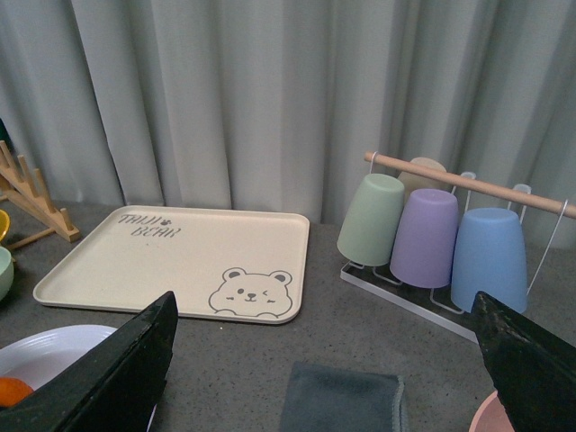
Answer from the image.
Prompt: Which horizontal way, in image terms, does the grey cloth at (330, 400) need to be moved to align with the gripper?
Response: Left.

Prompt: Which direction must the cup rack at (433, 305) be moved, horizontally, to be centred in the photograph?
Response: Left.

Prompt: Ignoring left and right, is the grey cloth at (330, 400) up or down from the cup rack at (433, 305) in the picture?
Response: Down.

